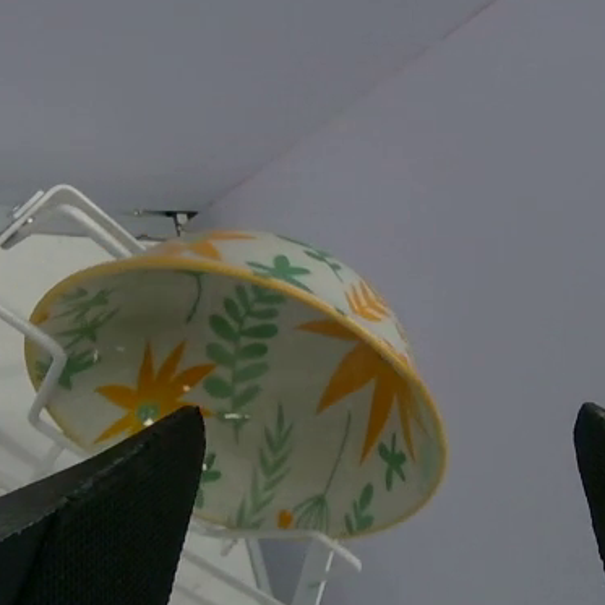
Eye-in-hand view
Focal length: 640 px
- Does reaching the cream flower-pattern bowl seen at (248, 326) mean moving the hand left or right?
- left
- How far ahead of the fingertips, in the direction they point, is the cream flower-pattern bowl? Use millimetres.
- 55 mm
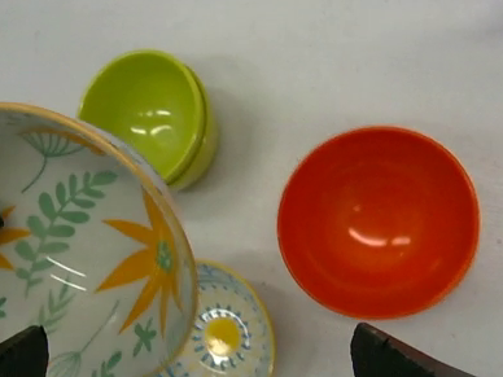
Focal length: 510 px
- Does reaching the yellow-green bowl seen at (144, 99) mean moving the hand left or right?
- left
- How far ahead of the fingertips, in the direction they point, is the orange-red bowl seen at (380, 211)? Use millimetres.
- 155 mm
